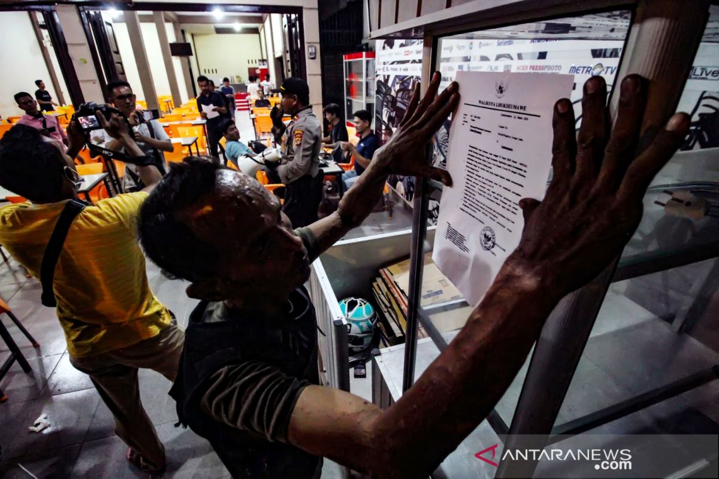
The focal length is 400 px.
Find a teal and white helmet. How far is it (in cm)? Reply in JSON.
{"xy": [359, 323], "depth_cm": 156.3}
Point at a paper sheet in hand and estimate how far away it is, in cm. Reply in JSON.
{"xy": [495, 171], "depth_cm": 60.0}
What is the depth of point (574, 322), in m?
0.508
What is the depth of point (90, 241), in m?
1.030
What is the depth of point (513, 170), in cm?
57.4
